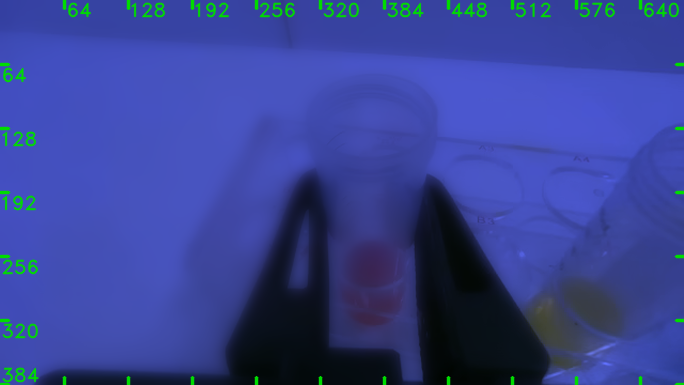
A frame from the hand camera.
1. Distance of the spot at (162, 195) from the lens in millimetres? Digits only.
237
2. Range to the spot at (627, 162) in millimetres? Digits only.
225
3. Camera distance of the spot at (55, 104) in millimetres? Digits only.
312
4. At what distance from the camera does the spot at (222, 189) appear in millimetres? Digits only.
233
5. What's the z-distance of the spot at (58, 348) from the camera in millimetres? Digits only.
178
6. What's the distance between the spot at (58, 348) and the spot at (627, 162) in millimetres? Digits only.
353
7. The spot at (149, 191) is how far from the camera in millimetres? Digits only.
240
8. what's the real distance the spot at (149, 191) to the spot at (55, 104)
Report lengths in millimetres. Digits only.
166
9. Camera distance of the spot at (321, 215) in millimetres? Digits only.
107
